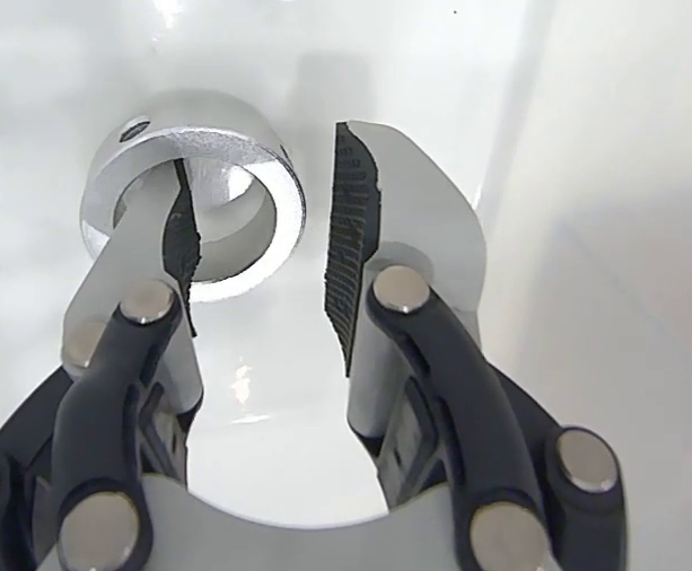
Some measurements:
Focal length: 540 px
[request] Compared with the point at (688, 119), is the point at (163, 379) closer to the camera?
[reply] Yes
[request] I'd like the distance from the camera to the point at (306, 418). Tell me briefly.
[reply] Looks like 0.213 m.
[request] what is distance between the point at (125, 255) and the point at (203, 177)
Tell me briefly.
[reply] About 0.036 m.
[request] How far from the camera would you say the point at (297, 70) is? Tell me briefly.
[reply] Approximately 0.116 m.
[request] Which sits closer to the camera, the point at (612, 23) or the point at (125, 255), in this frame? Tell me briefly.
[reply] Closer: the point at (125, 255)
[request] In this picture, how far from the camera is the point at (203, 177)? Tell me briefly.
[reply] 0.125 m from the camera.
